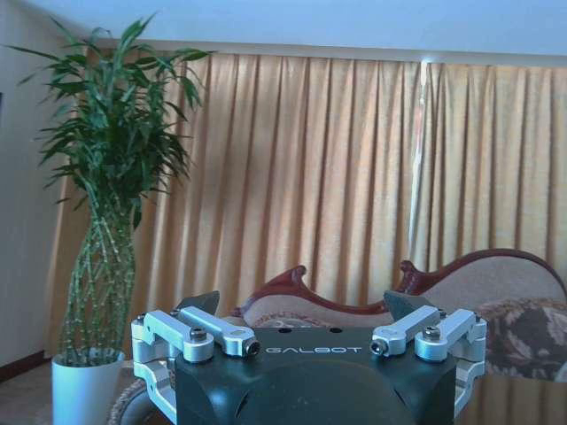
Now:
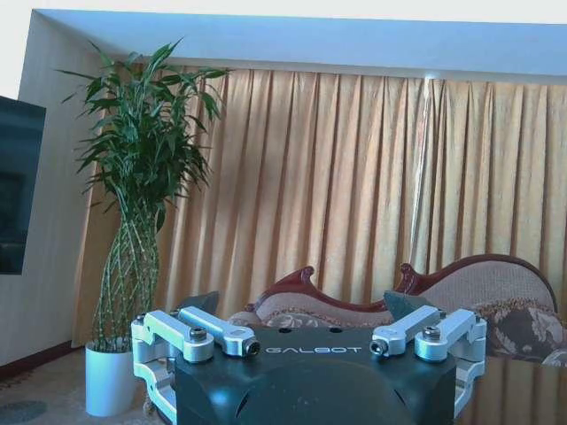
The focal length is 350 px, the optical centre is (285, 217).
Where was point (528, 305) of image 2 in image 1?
[543, 305]
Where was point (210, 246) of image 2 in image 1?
[194, 245]
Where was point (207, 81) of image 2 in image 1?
[188, 64]
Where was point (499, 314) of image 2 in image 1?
[511, 315]
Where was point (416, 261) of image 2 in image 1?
[416, 258]
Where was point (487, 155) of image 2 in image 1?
[489, 144]
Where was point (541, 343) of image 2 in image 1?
[559, 347]
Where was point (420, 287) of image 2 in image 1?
[422, 286]
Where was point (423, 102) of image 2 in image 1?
[420, 88]
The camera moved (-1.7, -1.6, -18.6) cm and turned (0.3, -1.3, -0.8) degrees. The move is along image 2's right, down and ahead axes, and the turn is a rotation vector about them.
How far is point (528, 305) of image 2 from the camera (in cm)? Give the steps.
Same point in image 1: (543, 305)
Lens distortion: small
Corrected for the turn = (543, 305) rotated by (-0.3, 1.3, 0.8) degrees = (555, 312)
Shift in x = 555 - 528 = 27 px
Pixels from centre = 555 - 285 = 270 px
Depth = (focal length * move right - pixels from centre * move ahead) / shift = (350 * (-1.7) - 270 * (-18.6)) / 27 = (-595 - (-5022)) / 27 = 4427 / 27 = 164.0 cm
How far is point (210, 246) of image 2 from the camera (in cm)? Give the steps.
Same point in image 1: (194, 245)
Lens distortion: small
Corrected for the turn = (194, 245) rotated by (-0.3, 1.3, 0.8) degrees = (202, 245)
Shift in x = 202 - 210 = -8 px, too small to triangulate
Estimated depth ≈ 268.0 cm
